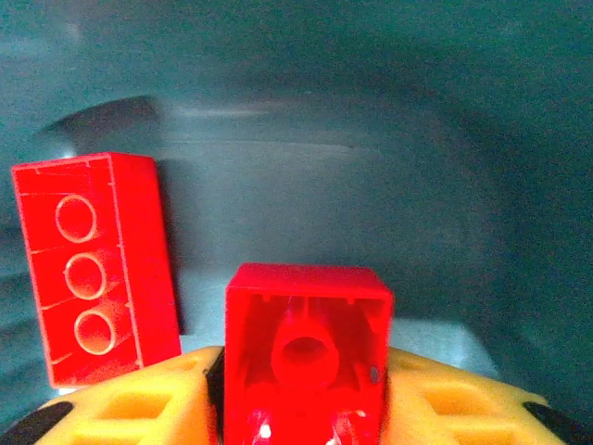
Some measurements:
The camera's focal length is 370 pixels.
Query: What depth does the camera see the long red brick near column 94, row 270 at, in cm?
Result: 10.3 centimeters.
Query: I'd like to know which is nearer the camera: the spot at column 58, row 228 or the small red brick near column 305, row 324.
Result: The small red brick near column 305, row 324.
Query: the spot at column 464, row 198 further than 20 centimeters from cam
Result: No.
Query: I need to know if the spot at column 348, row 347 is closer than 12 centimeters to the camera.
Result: Yes.
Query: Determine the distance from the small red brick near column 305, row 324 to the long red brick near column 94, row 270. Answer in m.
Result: 0.065 meters.
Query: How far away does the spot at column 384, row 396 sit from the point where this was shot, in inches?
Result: 3.1 inches.
